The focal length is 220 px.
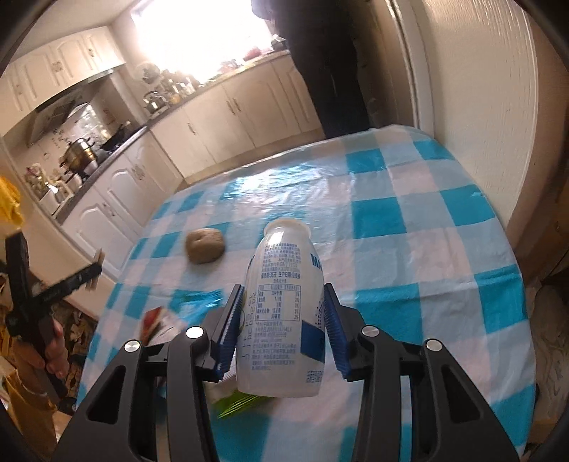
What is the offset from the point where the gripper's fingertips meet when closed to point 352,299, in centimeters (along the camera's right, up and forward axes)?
(5.4, -1.6, 4.0)

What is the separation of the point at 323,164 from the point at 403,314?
0.246 metres

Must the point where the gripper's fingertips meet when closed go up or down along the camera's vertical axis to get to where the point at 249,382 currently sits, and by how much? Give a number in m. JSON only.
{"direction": "down", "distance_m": 0.030}

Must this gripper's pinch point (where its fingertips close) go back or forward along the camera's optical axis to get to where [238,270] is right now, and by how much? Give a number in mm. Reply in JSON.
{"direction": "forward", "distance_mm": 108}

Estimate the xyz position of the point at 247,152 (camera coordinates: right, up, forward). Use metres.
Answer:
(-0.321, 0.697, 1.739)

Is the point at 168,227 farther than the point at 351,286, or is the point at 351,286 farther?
the point at 168,227

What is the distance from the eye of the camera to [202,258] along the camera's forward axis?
26.3 centimetres

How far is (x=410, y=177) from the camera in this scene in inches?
9.21

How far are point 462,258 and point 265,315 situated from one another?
6.84 inches

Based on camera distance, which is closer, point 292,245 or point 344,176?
point 292,245

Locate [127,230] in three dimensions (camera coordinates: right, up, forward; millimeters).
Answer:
(-1150, 35, 1290)

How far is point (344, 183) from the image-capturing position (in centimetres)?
26.9

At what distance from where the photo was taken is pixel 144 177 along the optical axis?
4.849 feet

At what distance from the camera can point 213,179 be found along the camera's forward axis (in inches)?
17.12

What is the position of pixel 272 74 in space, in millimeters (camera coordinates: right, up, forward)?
(-95, 1130, 1226)

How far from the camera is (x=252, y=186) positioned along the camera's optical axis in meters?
0.349

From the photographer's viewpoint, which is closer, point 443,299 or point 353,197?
point 443,299

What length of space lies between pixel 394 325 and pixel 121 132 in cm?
219.9

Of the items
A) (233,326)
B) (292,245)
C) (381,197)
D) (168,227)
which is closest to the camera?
(233,326)

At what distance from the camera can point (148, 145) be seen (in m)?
1.522

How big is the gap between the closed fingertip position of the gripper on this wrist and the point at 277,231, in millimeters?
39

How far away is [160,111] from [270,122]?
1.108 meters

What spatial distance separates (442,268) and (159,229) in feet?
1.500

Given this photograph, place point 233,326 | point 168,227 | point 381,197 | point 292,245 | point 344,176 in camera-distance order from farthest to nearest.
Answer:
point 168,227, point 344,176, point 381,197, point 292,245, point 233,326

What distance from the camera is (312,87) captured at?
3.481 ft

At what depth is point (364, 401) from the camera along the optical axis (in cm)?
5.0

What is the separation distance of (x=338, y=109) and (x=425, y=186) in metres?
1.155
